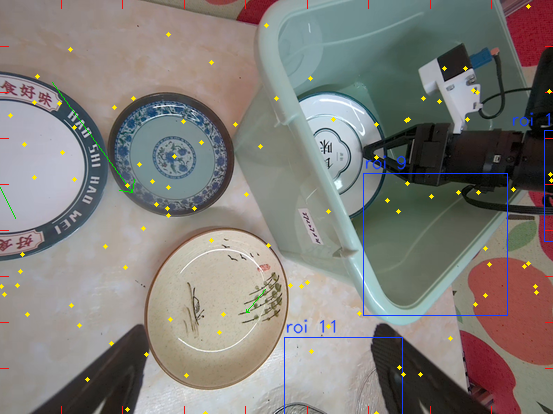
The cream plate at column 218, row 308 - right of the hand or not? No.
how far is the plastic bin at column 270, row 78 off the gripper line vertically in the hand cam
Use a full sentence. According to the wrist camera, the plastic bin at column 270, row 78 sits relative to the claw's center line at 8.8 centimetres up.
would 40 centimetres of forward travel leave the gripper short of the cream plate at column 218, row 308 No.
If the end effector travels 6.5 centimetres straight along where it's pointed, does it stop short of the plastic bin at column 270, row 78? Yes.
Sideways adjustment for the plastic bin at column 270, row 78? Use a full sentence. With respect to the gripper tips, the lateral displacement of the plastic bin at column 270, row 78 is 0.8 centimetres right.
